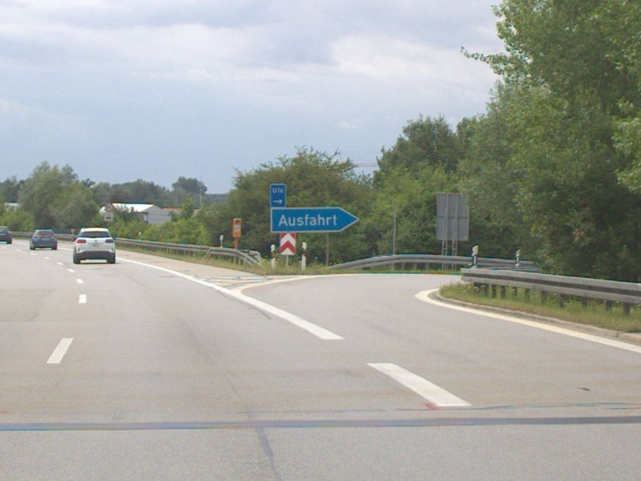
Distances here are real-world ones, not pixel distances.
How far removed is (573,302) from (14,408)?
22.1 metres

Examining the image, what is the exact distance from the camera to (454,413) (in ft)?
63.8

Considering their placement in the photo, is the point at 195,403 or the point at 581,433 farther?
the point at 195,403

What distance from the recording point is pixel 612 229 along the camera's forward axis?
46.6 m

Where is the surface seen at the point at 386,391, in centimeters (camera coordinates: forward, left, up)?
(2161, -64, -145)

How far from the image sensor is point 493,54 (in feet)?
161

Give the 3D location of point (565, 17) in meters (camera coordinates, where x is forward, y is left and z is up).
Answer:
(49.98, -5.48, 4.94)

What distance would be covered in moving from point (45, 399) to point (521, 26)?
32.8m

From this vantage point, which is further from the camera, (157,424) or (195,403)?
(195,403)

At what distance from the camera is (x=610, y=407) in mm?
19506

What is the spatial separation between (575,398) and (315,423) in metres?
3.28

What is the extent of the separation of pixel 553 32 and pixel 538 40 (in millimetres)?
348

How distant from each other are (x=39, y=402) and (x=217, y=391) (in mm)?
1941

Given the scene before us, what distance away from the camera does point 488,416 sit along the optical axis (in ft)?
61.8

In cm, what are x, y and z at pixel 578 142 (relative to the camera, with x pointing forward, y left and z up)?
(5210, -599, 227)

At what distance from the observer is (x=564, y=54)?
48.5m

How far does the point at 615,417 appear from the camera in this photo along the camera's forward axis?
61.3 feet

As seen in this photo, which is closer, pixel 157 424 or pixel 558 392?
pixel 157 424

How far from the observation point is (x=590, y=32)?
49302 mm

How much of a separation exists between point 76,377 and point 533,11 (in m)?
30.3

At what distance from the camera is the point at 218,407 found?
20.0 meters
